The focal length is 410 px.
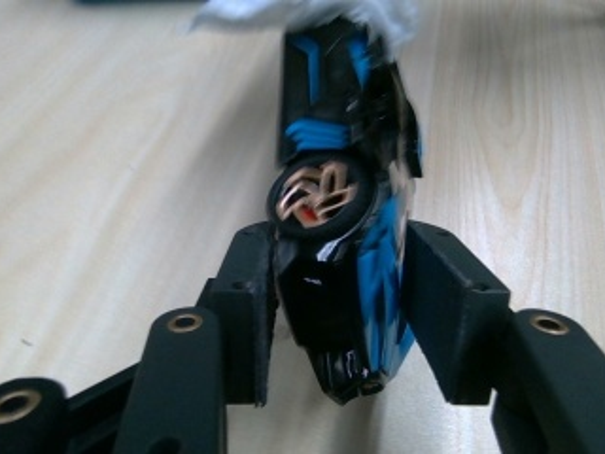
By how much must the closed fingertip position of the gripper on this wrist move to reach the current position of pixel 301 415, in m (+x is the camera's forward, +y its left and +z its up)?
(0.007, 0.011, -0.049)

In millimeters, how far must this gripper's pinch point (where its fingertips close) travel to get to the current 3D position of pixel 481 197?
84

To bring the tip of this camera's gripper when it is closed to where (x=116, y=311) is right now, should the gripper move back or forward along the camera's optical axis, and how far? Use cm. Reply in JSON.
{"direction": "forward", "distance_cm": 2.5}

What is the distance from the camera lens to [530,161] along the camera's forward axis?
178 mm

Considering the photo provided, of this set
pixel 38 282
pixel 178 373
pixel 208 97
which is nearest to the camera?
pixel 178 373

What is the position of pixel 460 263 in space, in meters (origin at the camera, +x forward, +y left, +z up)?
(0.075, -0.029, -0.007)

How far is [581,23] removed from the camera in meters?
0.243

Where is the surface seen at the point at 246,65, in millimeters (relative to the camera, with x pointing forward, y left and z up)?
(218, 30, 86)

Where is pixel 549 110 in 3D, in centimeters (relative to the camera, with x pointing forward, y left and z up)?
(19.8, -12.0, 5.7)

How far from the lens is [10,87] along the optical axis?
8.17 inches

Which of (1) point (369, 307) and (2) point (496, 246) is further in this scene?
(2) point (496, 246)

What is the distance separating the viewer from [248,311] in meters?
0.069

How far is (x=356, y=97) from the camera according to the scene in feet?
0.289

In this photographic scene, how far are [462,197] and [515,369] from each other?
112 millimetres

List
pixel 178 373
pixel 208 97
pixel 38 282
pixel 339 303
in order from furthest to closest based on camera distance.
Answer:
pixel 208 97 > pixel 38 282 > pixel 339 303 > pixel 178 373

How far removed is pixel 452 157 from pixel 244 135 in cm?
9.3

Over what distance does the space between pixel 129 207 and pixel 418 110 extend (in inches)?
5.46

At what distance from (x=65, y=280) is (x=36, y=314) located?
0.046ft

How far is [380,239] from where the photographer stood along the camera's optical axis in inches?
3.03

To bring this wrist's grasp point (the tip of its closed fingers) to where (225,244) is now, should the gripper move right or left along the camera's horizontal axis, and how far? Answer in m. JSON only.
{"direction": "left", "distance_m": 0.039}

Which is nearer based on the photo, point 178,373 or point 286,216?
point 178,373

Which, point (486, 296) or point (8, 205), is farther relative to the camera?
point (8, 205)

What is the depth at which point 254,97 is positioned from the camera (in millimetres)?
203

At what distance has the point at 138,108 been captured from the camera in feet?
0.649

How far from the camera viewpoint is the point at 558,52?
0.742 feet

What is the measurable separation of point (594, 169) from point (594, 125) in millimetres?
30

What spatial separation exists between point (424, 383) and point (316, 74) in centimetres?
9.5
